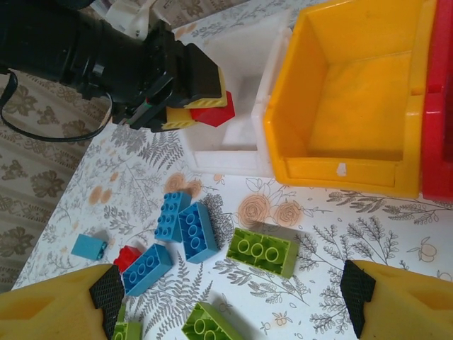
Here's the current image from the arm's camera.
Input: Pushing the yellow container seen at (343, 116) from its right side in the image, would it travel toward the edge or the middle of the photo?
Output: The middle.
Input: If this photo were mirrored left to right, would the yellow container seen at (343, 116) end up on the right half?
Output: No.
